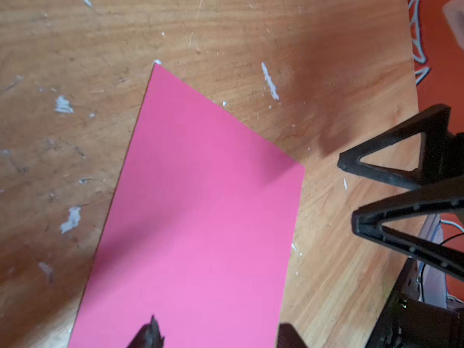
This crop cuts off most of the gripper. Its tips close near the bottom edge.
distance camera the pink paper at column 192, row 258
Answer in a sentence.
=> The camera is separated from the pink paper by 5.8 in.
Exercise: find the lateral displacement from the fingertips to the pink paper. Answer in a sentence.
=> The lateral offset of the pink paper from the gripper fingertips is 0.5 in left.
